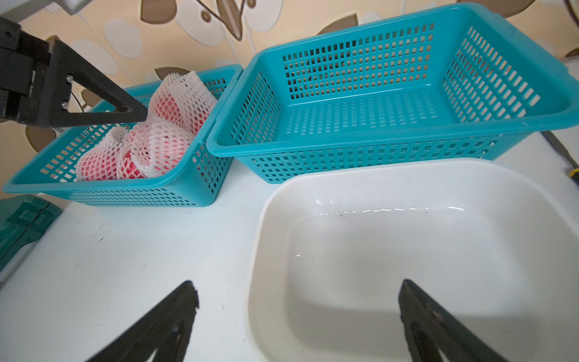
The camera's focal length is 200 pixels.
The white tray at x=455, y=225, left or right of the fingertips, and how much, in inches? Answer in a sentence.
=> The left-right offset of the white tray at x=455, y=225 with respect to the end effector is 6.8 in right.
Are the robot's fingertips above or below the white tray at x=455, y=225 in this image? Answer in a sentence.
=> The robot's fingertips appear below the white tray at x=455, y=225 in the image.
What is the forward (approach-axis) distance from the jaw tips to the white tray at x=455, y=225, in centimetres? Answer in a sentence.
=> For the fingertips to be even with the white tray at x=455, y=225, the arm must advance 11.2 cm.
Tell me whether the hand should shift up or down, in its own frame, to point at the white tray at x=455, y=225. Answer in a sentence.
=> To aim directly at the white tray at x=455, y=225, the end effector must shift, in its own frame, down.
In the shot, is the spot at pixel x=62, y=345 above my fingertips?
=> No.
